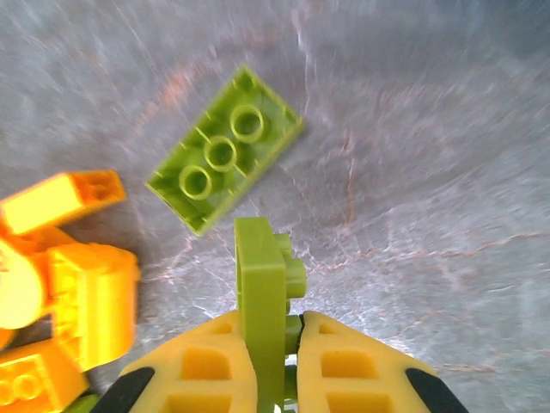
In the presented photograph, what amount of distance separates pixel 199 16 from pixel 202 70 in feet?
0.077

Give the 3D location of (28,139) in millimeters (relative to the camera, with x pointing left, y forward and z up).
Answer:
(131, 174, 33)

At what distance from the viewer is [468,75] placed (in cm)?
13.6

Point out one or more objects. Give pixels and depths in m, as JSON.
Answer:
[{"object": "upturned green brick", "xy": [224, 151], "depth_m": 0.142}, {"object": "thin lime green lego", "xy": [260, 284], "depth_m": 0.073}]

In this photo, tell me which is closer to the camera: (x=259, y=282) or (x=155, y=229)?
(x=259, y=282)

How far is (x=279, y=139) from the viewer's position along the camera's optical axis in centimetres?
13.7

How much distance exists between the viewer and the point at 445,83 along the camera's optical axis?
138 mm

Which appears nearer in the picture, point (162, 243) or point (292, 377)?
point (292, 377)

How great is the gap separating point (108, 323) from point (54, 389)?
0.057m

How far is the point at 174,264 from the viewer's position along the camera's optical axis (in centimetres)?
16.9

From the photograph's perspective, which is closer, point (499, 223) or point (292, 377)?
point (292, 377)

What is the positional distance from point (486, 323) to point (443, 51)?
0.388 ft

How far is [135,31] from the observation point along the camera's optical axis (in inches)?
6.20

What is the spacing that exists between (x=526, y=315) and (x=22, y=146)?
0.840 ft

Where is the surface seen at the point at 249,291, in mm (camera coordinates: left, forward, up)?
(6, 73, -19)

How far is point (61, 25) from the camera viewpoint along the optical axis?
16.3 cm

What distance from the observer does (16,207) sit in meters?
0.144

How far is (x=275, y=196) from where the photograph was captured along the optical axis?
15.6 cm
